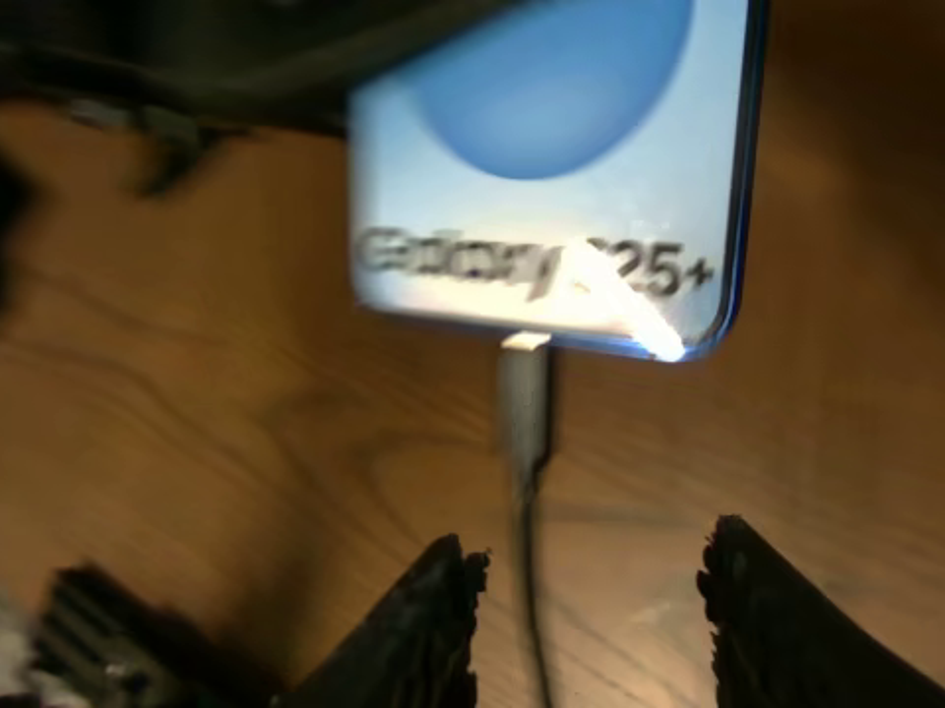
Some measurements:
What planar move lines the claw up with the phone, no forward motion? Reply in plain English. The move is 0.2 cm left and 6.0 cm up.
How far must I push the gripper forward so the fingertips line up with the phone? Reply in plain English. Around 3.2 cm forward.
